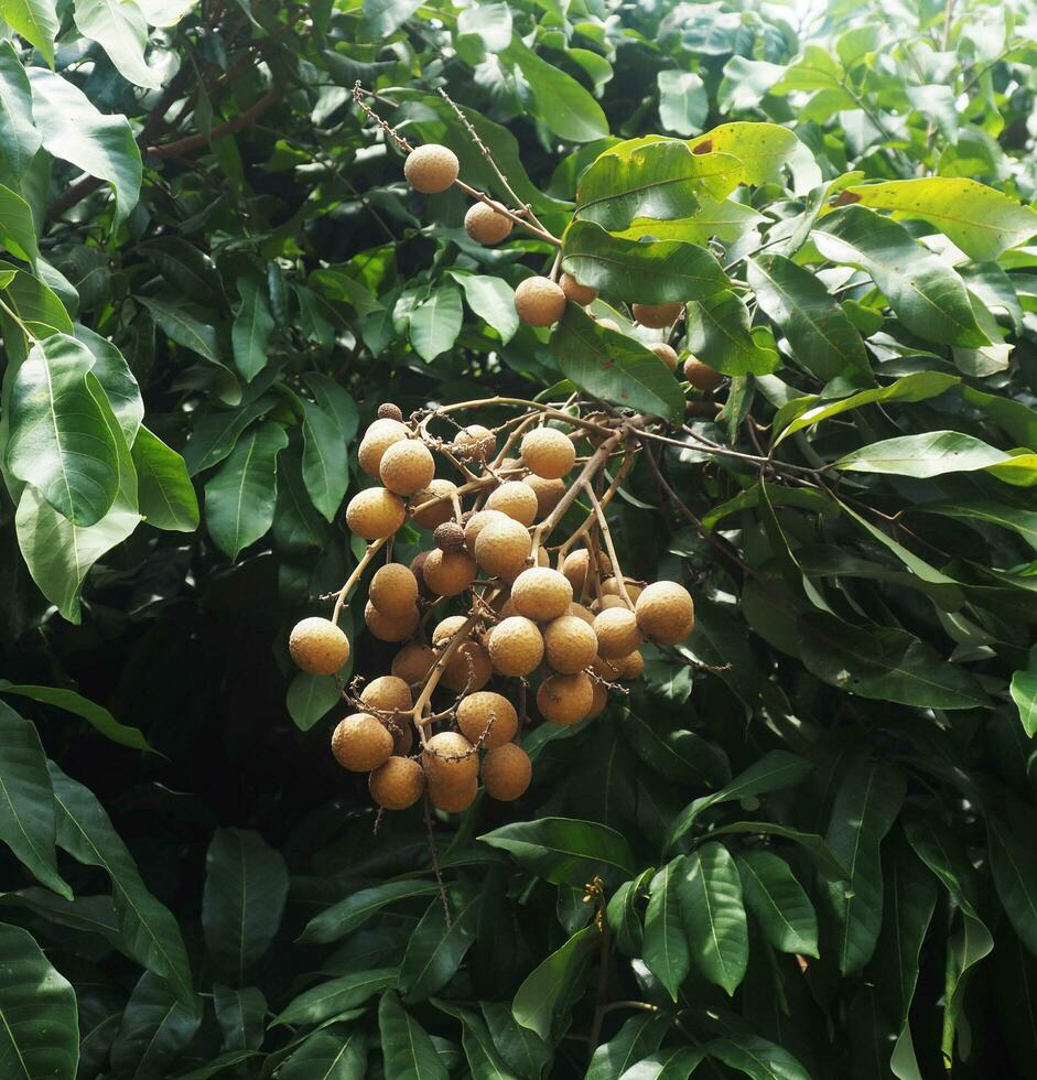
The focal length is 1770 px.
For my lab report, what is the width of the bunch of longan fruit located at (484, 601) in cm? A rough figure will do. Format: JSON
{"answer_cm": 15}
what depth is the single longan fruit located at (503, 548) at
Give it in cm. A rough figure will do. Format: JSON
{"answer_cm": 73}
